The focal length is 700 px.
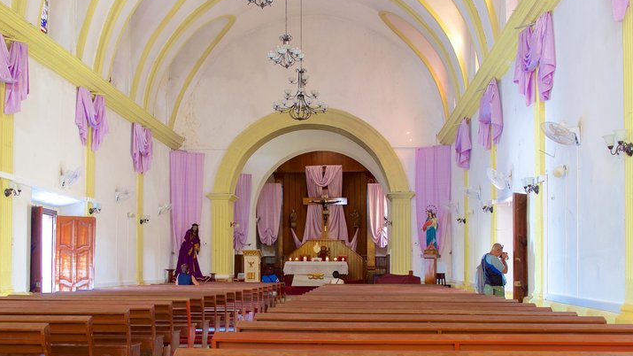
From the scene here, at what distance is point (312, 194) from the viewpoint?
28482mm

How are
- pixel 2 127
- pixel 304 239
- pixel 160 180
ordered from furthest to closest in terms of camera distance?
pixel 304 239
pixel 160 180
pixel 2 127

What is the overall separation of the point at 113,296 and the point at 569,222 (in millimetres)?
5573

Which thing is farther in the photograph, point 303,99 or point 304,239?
point 304,239

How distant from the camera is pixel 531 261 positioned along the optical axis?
33.1 ft

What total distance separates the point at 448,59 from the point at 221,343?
14015mm

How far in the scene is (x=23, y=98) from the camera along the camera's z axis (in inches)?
425

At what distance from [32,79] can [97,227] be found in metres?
3.84

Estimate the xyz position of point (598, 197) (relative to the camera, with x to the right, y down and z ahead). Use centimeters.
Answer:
(301, 21, 752)

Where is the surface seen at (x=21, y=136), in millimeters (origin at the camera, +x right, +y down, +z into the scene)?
(-4697, -656, 11005)

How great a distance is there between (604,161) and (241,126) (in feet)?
43.7

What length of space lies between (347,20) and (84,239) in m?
10.1

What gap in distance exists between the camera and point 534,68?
9817mm

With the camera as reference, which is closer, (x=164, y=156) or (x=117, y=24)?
(x=117, y=24)

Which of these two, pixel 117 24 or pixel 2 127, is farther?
pixel 117 24

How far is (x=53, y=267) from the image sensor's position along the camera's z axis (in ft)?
41.4

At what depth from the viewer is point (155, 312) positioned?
679cm

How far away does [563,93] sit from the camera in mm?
8859

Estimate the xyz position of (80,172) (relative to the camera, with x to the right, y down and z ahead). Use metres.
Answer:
(-4.57, -0.11, 13.35)

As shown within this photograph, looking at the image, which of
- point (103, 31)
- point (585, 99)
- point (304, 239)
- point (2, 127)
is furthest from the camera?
point (304, 239)

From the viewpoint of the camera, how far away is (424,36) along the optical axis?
17.6 metres

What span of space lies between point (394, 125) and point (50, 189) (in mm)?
10141

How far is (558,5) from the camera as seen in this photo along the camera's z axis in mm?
9137
